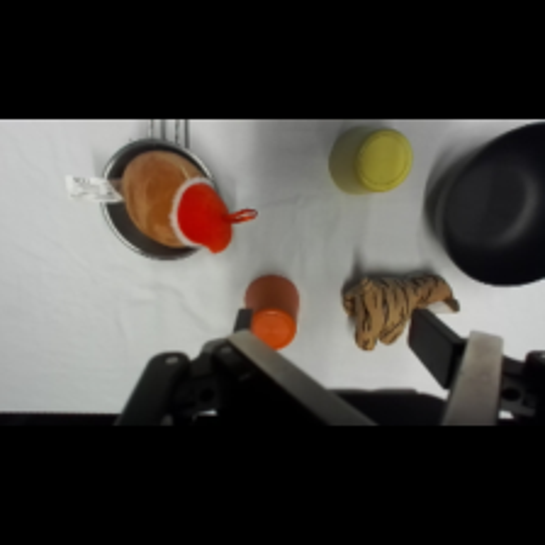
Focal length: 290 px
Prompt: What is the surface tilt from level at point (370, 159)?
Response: Around 3°

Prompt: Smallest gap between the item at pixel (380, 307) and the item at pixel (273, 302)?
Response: Around 6.0 cm

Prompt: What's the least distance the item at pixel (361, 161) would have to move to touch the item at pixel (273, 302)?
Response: Around 13.3 cm

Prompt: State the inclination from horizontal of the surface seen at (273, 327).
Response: Around 2°

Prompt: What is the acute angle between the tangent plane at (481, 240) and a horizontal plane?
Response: Around 11°

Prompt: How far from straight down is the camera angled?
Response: Around 19°

